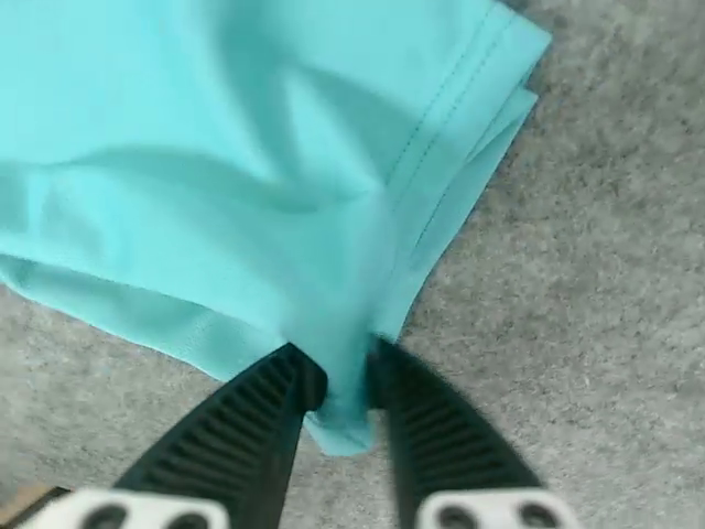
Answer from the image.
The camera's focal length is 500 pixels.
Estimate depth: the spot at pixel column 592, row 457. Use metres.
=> Somewhere near 0.227 m.
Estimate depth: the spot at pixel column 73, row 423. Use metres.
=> Somewhere near 0.231 m.
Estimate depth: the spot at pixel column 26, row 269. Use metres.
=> Somewhere near 0.183 m.
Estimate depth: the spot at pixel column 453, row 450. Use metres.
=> Somewhere near 0.089 m.
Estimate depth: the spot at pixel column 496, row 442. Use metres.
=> Somewhere near 0.090 m.
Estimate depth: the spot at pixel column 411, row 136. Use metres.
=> Somewhere near 0.149 m.
